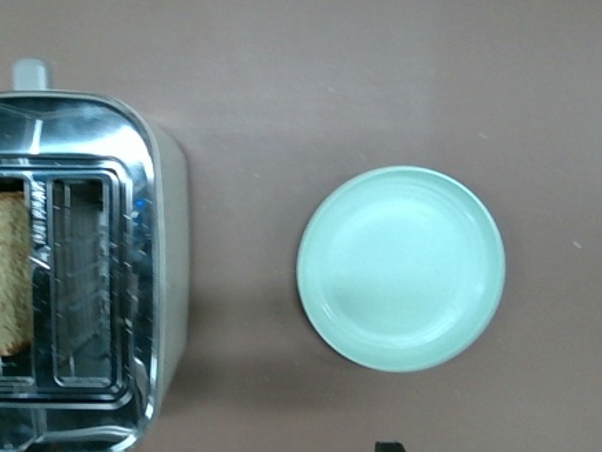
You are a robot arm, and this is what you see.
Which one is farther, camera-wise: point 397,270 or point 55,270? My answer is point 397,270.
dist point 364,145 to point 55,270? Roughly 31.6 cm in a straight line.
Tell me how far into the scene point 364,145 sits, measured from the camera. Roughly 53.4 cm from the viewpoint.
